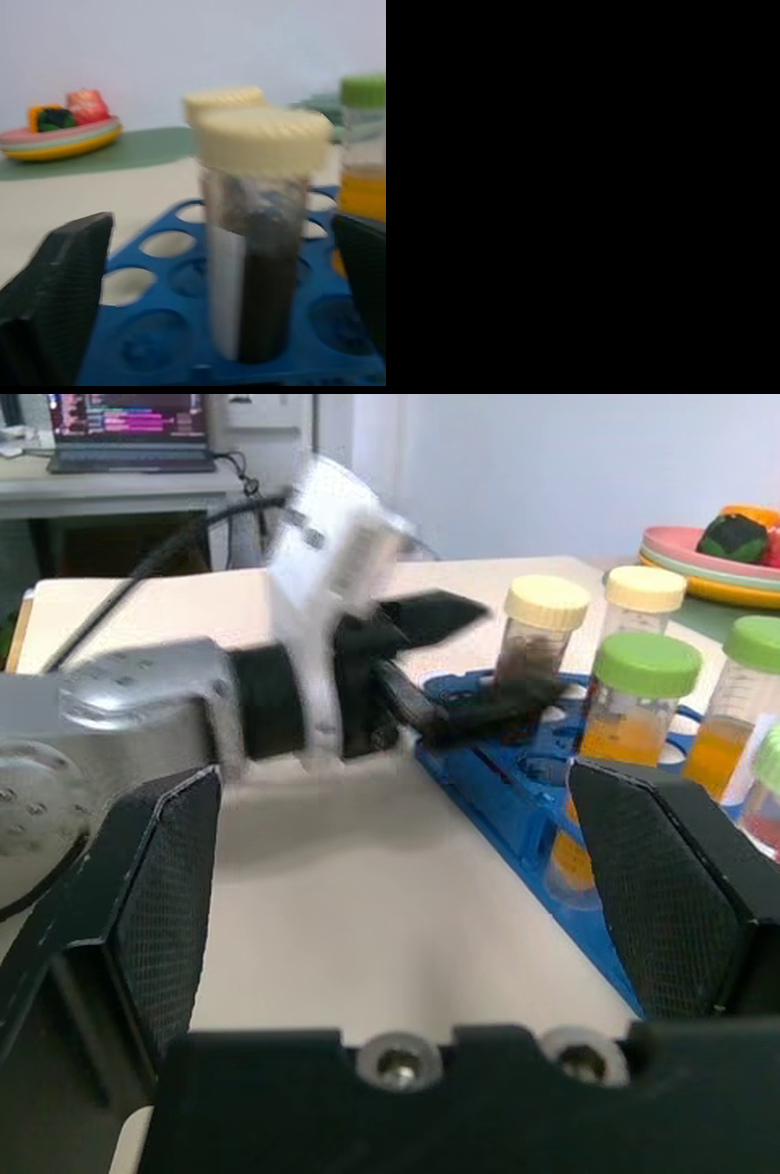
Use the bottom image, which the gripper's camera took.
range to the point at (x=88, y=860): 7 centimetres
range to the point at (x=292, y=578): 22 centimetres
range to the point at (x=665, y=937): 8 centimetres
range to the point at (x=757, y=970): 7 centimetres
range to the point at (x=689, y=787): 8 centimetres
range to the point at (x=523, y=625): 30 centimetres
